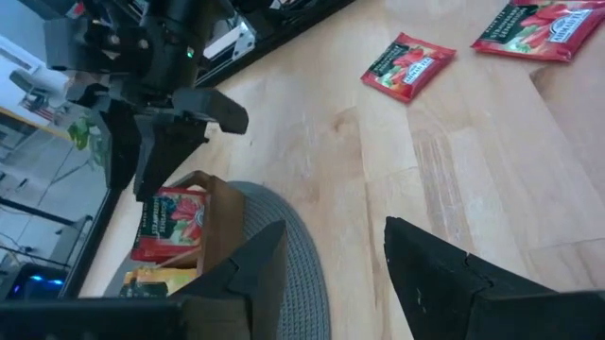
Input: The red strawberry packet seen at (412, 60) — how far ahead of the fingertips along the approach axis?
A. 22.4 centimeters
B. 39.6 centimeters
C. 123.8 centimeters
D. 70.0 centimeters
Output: A
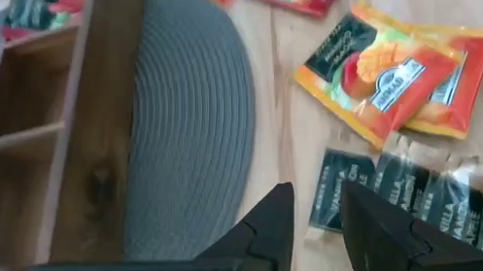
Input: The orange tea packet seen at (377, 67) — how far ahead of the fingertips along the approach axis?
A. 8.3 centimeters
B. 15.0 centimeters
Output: A
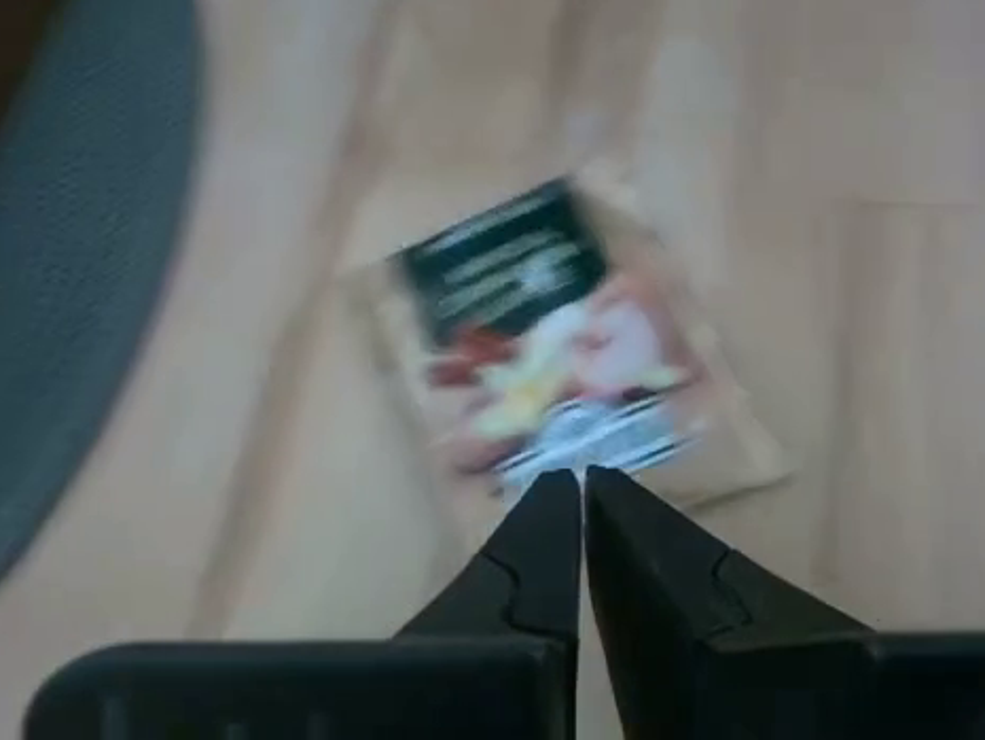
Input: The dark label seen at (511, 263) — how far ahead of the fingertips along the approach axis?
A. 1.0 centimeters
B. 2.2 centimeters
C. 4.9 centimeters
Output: C
